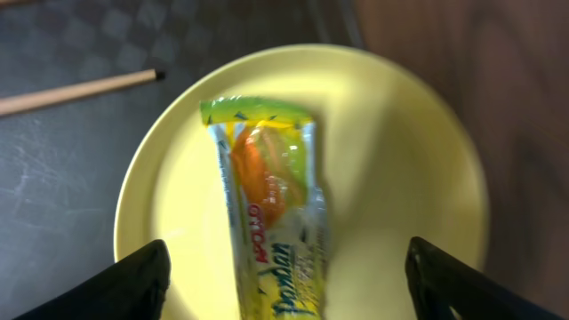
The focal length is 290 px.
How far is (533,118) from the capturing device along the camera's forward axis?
22.0 centimetres

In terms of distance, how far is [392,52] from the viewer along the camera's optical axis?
0.609ft

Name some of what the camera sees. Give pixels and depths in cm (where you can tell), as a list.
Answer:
- round yellow plate (400, 179)
- green-yellow wrapper (268, 196): 15.2 cm

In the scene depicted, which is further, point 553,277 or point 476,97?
point 553,277

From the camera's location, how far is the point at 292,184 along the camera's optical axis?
0.155 meters

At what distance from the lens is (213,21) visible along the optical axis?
0.154 meters

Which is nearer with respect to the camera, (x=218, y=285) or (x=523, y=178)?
(x=218, y=285)

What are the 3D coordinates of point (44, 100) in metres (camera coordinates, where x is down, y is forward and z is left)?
(-0.028, 0.135, 0.112)

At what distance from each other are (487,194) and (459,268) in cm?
17.8

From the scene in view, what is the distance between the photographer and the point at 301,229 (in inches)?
6.24

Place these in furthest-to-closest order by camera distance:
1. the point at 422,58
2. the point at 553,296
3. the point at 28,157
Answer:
the point at 553,296 > the point at 422,58 > the point at 28,157

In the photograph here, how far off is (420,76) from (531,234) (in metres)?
0.159

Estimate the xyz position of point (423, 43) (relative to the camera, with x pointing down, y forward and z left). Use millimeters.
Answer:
(-77, 192, -95)

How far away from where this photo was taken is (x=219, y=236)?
0.158m

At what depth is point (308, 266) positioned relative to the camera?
16.1 centimetres

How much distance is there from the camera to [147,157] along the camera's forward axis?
137mm

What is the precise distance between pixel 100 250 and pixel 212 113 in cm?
9.1

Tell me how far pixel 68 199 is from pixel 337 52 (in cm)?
15.4
